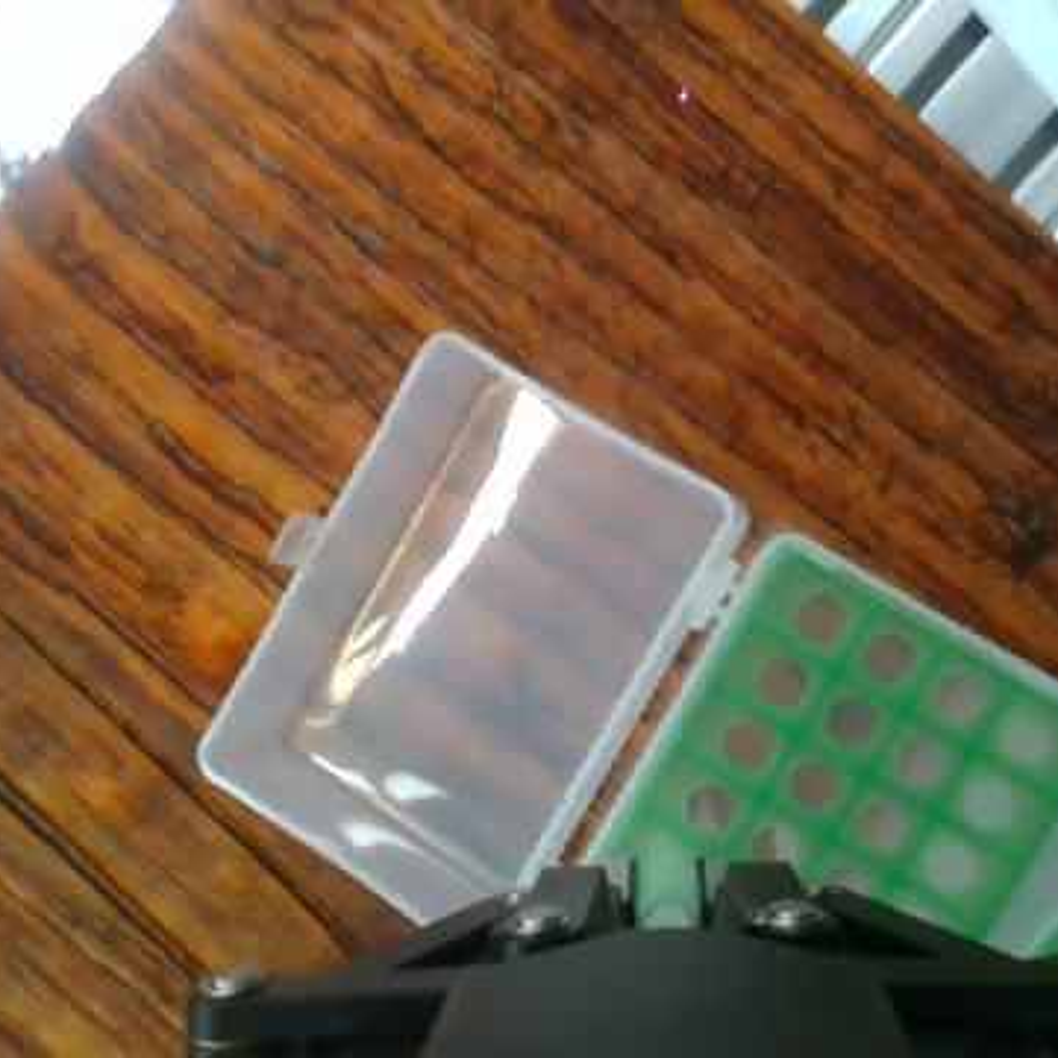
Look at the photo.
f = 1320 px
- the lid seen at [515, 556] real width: 5.0 inches.
